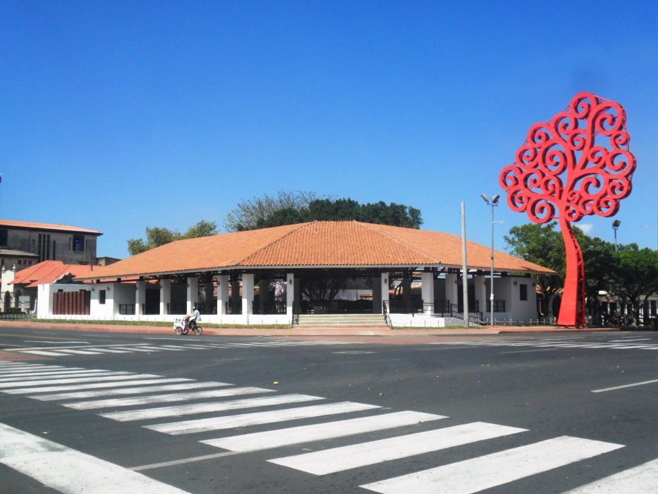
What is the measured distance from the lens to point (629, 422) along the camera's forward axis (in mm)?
8203

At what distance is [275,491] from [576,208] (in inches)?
1476

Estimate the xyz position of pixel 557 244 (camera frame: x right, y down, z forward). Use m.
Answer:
(20.25, -0.20, 55.47)

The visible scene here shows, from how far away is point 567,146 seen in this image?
130 feet

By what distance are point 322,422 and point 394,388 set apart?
3.53 metres

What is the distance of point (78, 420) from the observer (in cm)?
855

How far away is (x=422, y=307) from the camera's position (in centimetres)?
4256

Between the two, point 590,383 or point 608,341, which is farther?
point 608,341

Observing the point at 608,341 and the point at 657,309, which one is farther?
the point at 657,309

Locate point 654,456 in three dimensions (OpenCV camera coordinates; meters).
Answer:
(3.36, 2.16, 6.46)

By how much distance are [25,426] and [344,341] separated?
19.4 meters

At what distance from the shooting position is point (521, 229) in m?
58.6

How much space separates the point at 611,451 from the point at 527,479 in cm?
156

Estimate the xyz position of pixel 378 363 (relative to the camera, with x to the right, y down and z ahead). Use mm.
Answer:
(1270, 2997, 16172)

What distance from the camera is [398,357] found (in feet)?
57.9

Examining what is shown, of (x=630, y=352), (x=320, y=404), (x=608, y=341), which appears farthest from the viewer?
(x=608, y=341)

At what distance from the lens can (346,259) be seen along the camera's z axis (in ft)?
139

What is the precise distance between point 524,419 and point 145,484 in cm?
514

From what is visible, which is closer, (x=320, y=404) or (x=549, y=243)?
(x=320, y=404)

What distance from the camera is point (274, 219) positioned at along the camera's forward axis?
68.6 meters

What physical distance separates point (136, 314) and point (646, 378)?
44131 mm

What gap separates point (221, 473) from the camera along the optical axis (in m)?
5.92

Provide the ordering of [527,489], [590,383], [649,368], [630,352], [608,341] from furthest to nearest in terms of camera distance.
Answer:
[608,341] → [630,352] → [649,368] → [590,383] → [527,489]
